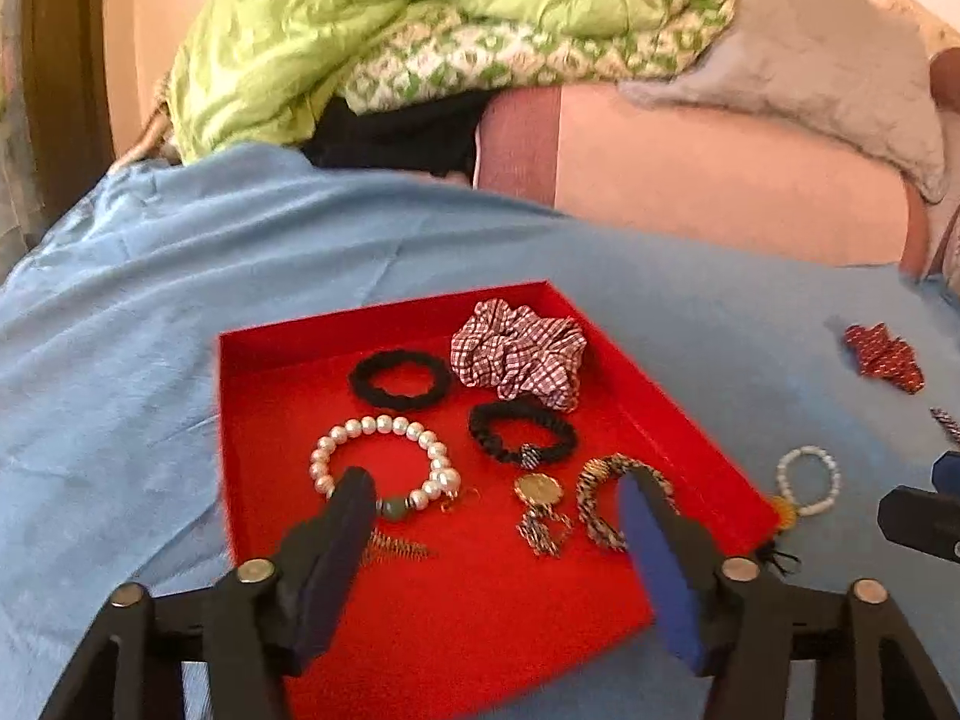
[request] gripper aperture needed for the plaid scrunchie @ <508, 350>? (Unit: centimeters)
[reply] 7.9 cm
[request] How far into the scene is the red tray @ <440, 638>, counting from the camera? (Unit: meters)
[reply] 0.170 m
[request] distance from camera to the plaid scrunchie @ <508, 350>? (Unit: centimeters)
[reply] 28.1 cm
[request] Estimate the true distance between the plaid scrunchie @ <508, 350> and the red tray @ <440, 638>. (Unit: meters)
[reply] 0.166 m
